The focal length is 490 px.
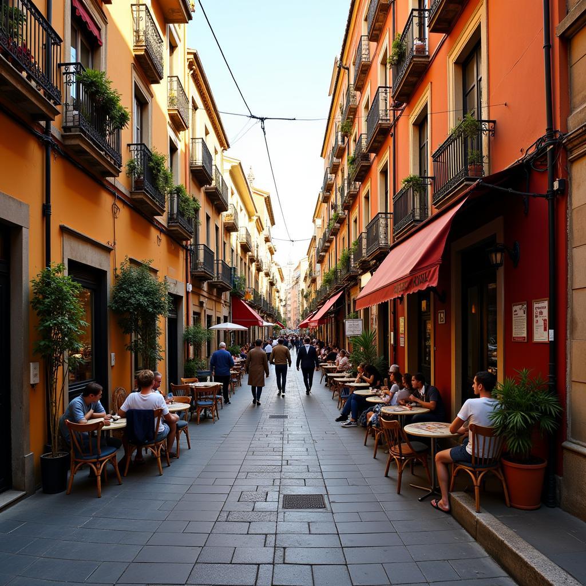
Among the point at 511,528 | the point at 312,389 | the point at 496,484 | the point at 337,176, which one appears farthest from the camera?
the point at 337,176

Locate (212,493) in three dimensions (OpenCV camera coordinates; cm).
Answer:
(-100, 248, 604)

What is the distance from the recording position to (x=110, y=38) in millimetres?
9070

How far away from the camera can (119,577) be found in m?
3.89

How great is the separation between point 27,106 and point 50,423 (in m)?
3.91

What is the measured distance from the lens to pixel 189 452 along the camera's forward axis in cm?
820

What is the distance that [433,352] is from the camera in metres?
9.56

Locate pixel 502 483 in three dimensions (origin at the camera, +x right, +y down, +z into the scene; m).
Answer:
(2.21, 2.01, 5.15)

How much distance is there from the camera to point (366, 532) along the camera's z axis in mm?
4809

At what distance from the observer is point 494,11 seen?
6.88 metres

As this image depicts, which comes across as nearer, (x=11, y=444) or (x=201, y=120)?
(x=11, y=444)

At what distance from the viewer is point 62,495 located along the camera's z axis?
19.4 ft

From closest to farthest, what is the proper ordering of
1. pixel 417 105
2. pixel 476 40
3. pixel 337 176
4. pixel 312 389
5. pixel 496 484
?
pixel 496 484 → pixel 476 40 → pixel 417 105 → pixel 312 389 → pixel 337 176

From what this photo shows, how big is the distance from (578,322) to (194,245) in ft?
43.4

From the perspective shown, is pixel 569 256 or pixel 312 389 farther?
pixel 312 389

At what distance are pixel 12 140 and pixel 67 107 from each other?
1617mm

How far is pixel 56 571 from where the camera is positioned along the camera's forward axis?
4.00 meters

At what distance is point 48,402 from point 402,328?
8129 millimetres

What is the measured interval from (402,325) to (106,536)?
8687 mm

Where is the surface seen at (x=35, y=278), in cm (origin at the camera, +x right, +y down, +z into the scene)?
(-328, -19, 621)

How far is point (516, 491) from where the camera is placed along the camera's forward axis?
4.95 metres

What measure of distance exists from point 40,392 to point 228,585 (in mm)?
3847

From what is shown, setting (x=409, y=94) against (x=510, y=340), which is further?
(x=409, y=94)
